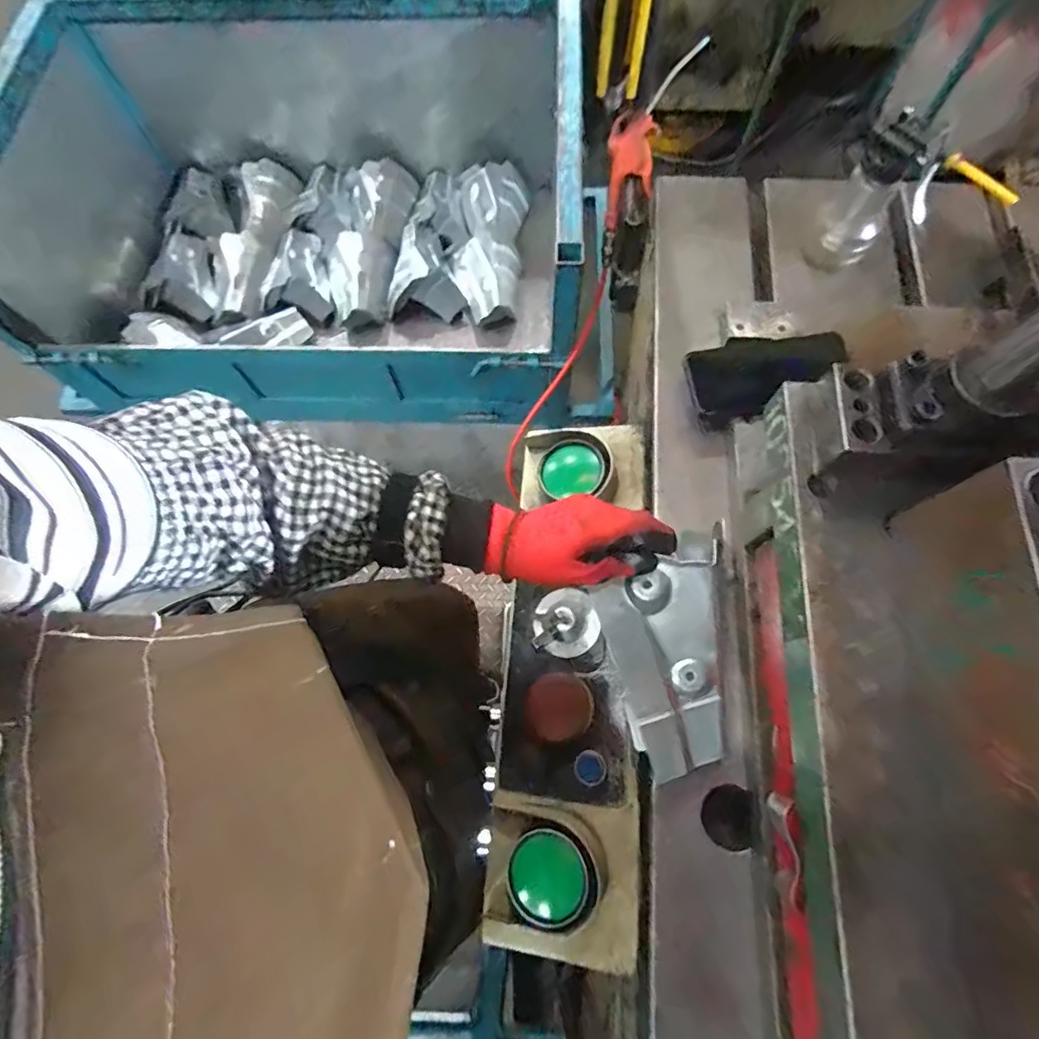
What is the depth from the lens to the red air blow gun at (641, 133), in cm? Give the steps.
Opposite edges: (691, 49), (606, 269)
True size across the view ≈ 33.2 cm
Apparent size = √((691 - 606)² + (269 - 49)²) = 236 px
Focal length ≈ 520 px
Depth = focal length × true size / apparent size = 520 × 33.2 / 236 = 73.2 cm
